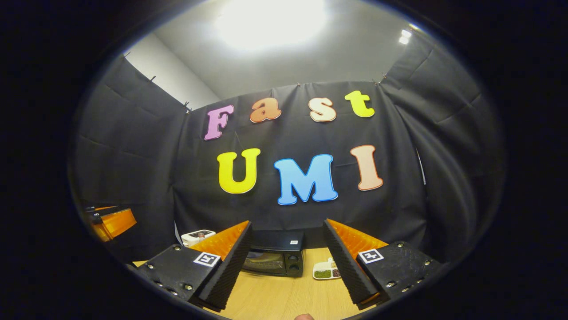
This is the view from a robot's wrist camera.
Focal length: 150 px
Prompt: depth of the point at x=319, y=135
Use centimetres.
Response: I'd estimate 87.6 cm.

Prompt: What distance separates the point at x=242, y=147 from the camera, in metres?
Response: Close to 0.961 m.

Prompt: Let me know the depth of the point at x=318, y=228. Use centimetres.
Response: 73.8 cm or so.

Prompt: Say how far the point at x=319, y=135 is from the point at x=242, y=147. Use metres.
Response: Straight line: 0.534 m.

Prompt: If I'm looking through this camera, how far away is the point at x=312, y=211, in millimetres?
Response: It's roughly 773 mm from the lens.

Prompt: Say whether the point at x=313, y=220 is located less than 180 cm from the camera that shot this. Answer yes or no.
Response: Yes

